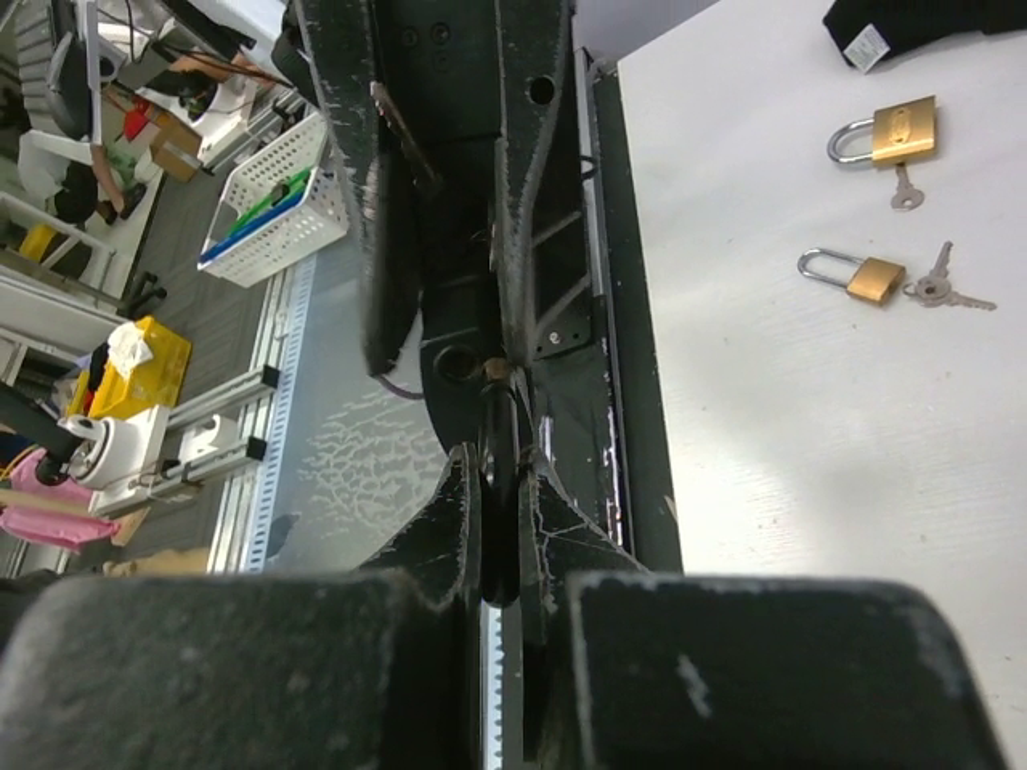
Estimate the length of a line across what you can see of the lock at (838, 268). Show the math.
Actual size ≈ 7.4 cm
Edge pixels: (803, 256), (897, 288)
Size in the image = √((897 − 803)² + (288 − 256)²) = 99 px
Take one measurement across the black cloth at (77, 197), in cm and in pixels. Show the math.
Actual size ≈ 40.2 cm
Edge pixels: (66, 222), (91, 168)
Size in the image = √((91 − 66)² + (222 − 168)²) = 60 px
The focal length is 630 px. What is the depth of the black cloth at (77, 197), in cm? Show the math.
Distance = focal length × actual size / size in the image = 630 × 40.2 / 60 = 422.1 cm
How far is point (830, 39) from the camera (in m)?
0.540
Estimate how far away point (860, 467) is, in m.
0.403
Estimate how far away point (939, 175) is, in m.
0.443
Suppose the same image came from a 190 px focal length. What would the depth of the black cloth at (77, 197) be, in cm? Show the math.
Distance = focal length × actual size / size in the image = 190 × 40.2 / 60 = 127.3 cm
